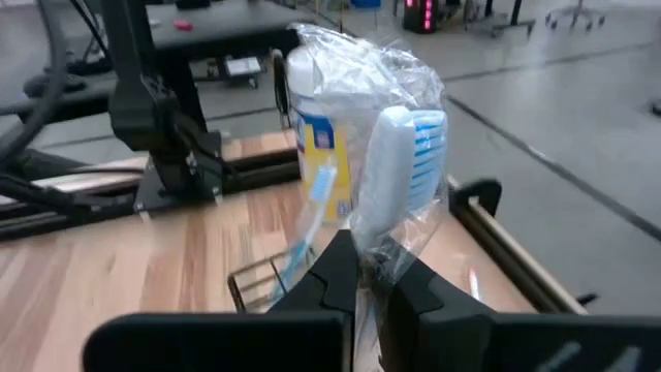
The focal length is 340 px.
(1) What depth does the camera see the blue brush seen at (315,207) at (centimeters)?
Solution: 27.2 cm.
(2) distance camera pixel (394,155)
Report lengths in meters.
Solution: 0.076 m.
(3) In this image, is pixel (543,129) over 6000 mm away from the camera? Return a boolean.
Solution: False
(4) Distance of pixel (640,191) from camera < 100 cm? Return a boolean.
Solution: False
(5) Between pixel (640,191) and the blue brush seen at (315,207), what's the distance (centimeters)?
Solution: 228.3 cm.
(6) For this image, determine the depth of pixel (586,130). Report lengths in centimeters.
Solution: 236.1 cm.
